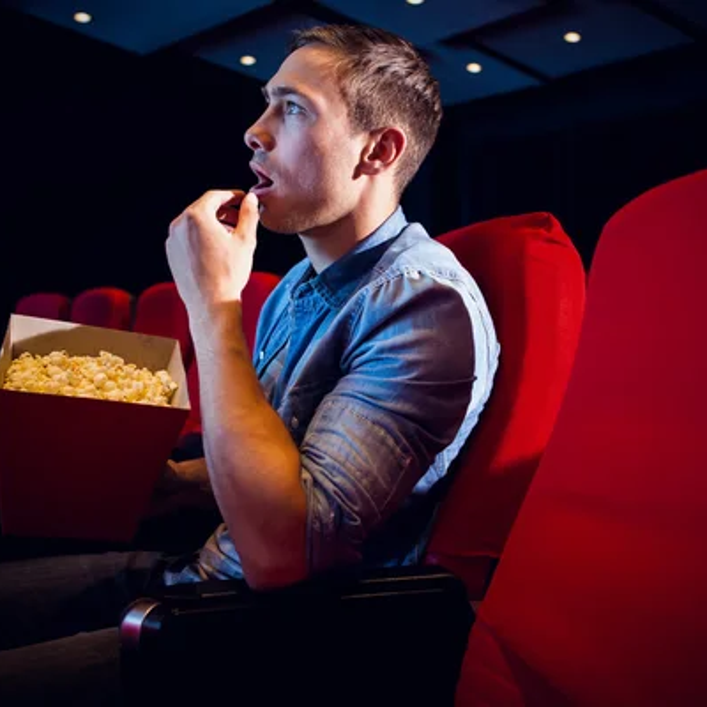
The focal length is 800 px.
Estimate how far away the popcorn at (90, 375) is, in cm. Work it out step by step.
Endpoints: (7, 368), (178, 386)
Physical size ≈ 23.6 cm
Apparent size = √((178 - 7)² + (386 - 368)²) = 172 px
Depth = focal length × physical size / apparent size = 800 × 23.6 / 172 = 109.8 cm
